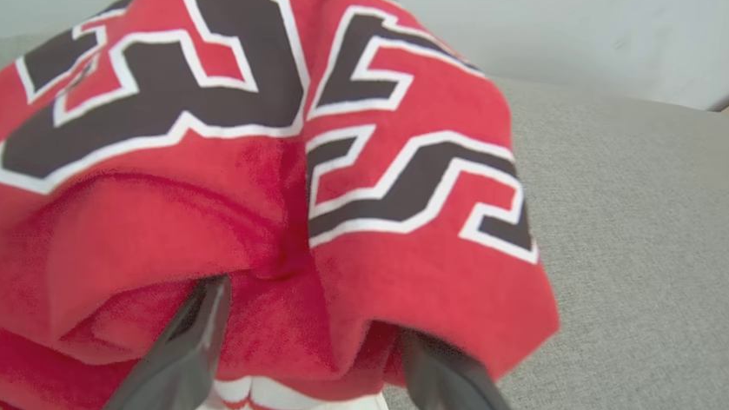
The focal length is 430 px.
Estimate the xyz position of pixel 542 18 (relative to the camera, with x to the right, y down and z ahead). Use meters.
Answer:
(0.214, -0.225, 0.568)

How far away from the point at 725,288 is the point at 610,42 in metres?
0.46

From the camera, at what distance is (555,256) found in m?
0.23

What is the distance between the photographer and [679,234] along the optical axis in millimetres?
288

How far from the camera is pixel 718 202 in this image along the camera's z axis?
330 mm

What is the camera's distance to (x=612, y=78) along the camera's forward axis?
69.9 centimetres

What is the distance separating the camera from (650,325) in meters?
0.23

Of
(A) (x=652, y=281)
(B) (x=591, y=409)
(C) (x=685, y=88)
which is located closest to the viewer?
(B) (x=591, y=409)

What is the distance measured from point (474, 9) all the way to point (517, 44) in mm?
97

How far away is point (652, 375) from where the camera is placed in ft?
0.70

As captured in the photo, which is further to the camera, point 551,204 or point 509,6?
point 509,6

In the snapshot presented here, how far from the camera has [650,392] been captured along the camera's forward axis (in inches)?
8.12

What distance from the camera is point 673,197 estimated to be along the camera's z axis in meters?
0.31

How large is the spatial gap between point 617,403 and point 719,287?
0.435 feet

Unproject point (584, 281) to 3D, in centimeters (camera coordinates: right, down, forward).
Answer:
(11.4, 4.1, 23.0)

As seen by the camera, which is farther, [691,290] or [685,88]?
[685,88]

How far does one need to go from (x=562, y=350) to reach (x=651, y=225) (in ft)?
0.42
